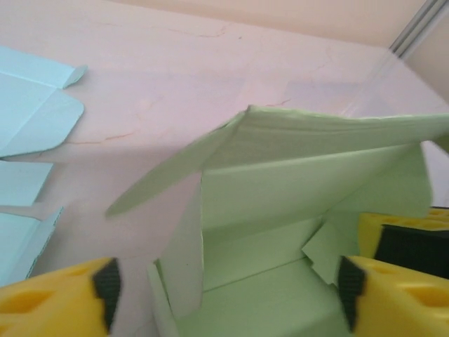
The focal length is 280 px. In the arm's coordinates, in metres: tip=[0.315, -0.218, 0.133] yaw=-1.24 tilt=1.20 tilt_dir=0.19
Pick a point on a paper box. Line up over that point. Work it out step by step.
Paper box: pixel (290, 177)
Spot straight below the gripper: (172, 335)
Offset right in the image ≈ 0.036 m
Offset up in the image ≈ 0.056 m
Image right, in the arm's axes = (cos(yaw), sin(yaw)) = (cos(-1.24), sin(-1.24)) = (0.325, -0.946)
Image up, in the arm's axes = (-sin(yaw), cos(yaw)) = (0.946, 0.325)
Move = offset right × image right + offset up × image up = 0.036 × (0.325, -0.946) + 0.056 × (0.946, 0.325) = (0.065, -0.016) m
Goal = tip + move = (0.315, -0.218) + (0.065, -0.016) = (0.380, -0.234) m
Length of the move = √(0.065² + (-0.016)²) = 0.067 m
Lined up before moving (within 0.02 m)? 0.067 ≥ 0.02, so no
